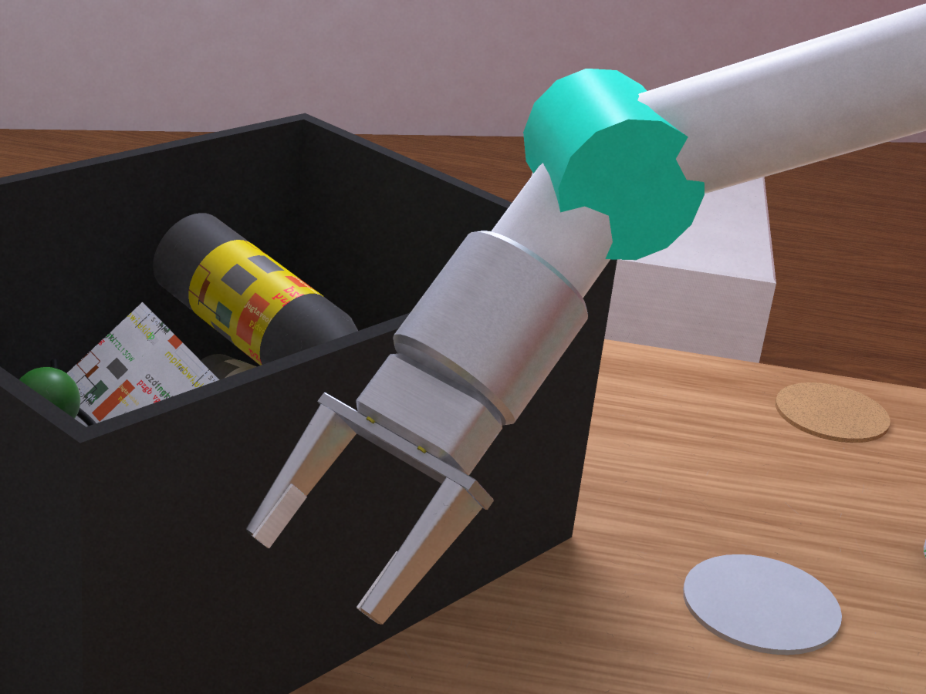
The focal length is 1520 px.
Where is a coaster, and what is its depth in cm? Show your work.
Location: (762, 604)
Edges: (684, 585), (840, 624)
Apparent size = sqrt((840 - 684)**2 + (624 - 585)**2) = 161 px
Physical size ~ 10.4 cm
Depth = focal length * physical size / apparent size = 1520 * 10.4 / 161 = 98.2 cm
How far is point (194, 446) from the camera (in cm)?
74.5
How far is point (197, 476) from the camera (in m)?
0.755
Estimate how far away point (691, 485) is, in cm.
113.9
